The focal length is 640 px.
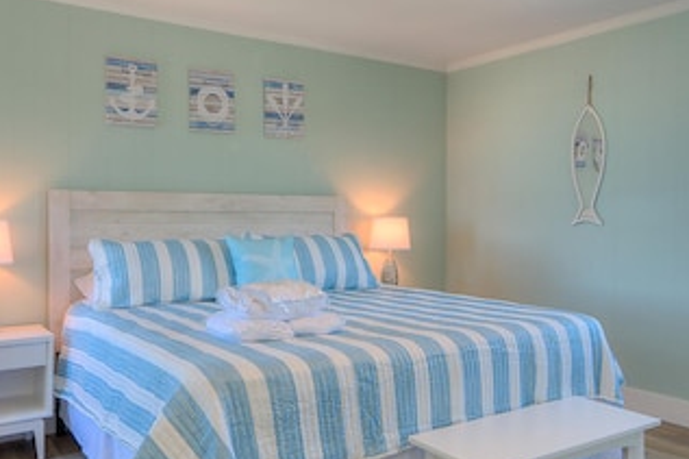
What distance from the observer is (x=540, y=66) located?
4.60 metres

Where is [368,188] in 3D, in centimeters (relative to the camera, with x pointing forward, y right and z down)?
(488, 17, -32)

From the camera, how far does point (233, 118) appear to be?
13.7ft

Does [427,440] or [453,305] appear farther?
[453,305]

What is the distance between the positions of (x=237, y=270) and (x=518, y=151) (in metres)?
2.36

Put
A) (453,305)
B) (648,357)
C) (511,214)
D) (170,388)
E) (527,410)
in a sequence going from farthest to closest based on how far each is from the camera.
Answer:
(511,214)
(648,357)
(453,305)
(527,410)
(170,388)

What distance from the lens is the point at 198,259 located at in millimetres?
3541

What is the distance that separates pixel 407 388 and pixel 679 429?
2.35 meters

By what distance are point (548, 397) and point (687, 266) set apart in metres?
1.72

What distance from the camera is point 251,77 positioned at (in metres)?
4.26

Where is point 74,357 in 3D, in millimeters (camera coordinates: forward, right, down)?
(3042, -1315, 622)

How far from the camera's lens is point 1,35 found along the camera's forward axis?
3.33 m

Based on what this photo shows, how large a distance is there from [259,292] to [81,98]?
1848 millimetres

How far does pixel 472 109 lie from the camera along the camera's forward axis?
5127mm

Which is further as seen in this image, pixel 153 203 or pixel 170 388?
pixel 153 203

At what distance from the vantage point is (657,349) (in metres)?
3.99

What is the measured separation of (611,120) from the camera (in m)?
4.18

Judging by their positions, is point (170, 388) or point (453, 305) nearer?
point (170, 388)

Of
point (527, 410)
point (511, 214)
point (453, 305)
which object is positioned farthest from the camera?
point (511, 214)

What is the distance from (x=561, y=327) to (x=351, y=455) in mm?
1159

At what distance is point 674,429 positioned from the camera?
3.79 meters

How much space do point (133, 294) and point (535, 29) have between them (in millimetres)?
3095

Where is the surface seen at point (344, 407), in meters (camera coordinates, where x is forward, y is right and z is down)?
(2.12, -0.01, 0.59)
